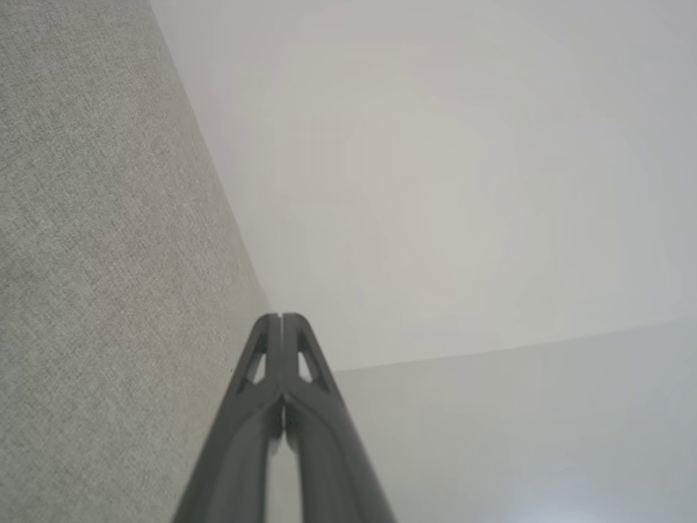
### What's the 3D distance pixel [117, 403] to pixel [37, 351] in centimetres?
5 centimetres

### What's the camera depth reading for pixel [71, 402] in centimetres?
17 centimetres

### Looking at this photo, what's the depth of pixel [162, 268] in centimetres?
26 centimetres

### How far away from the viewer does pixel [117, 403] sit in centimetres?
19 centimetres

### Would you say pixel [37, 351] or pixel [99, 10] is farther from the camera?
pixel [99, 10]

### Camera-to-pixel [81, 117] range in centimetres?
21 centimetres

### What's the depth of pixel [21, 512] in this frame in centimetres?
14 centimetres

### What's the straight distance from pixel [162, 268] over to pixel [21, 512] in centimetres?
15 centimetres

